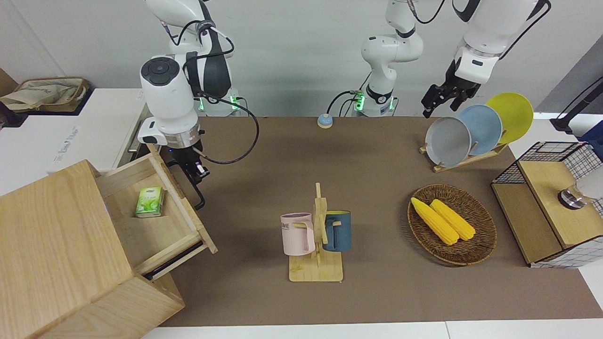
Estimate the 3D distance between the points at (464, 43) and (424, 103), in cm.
16.2
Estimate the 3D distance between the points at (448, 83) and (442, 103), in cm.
5.6
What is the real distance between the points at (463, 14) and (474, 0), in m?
0.03
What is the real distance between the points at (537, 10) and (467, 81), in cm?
18.3
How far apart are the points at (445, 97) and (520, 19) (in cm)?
21.8
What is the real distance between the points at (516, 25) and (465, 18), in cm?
9.9
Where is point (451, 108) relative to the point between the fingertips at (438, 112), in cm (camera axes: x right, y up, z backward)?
4.0, 1.4, -0.9
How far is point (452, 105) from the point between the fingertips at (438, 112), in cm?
4.5
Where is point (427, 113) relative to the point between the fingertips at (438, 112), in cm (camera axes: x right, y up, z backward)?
-4.6, -0.9, 3.1
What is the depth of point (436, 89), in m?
0.70
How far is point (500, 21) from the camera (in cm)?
54.5
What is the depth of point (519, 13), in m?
0.53
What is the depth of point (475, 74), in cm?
59.8
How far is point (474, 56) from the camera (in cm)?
60.9
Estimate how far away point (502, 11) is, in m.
0.53
